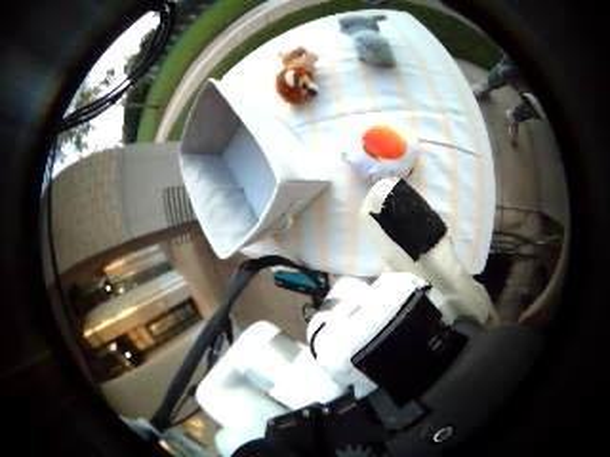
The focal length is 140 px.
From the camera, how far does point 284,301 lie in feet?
5.52

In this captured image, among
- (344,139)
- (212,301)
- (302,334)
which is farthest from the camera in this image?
(212,301)

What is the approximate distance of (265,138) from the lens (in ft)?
0.52

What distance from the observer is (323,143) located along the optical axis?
268 millimetres

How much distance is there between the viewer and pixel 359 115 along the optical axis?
21.9 centimetres

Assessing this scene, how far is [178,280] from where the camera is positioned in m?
4.11

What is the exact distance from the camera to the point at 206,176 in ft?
1.10

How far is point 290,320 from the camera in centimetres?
175.6

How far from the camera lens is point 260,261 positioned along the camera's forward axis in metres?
0.30

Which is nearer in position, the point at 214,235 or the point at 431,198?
the point at 431,198

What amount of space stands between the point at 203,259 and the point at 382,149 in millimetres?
3614

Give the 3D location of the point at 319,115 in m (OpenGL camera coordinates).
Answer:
(0.031, 0.227, -0.254)

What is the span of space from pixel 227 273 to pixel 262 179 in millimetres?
2463

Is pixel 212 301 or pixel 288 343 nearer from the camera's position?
pixel 288 343

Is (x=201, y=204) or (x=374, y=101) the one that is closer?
(x=374, y=101)

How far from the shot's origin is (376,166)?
0.18 meters

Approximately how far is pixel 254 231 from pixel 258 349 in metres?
0.17

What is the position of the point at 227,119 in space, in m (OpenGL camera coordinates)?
(-0.211, 0.292, -0.312)

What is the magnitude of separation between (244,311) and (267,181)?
2905 mm

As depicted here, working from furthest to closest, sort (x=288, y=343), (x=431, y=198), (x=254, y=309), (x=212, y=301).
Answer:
(x=212, y=301) > (x=254, y=309) > (x=431, y=198) > (x=288, y=343)

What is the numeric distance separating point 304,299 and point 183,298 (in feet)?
18.32

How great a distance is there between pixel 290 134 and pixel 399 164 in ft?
0.67

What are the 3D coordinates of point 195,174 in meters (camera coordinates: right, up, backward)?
(-0.288, 0.133, -0.313)
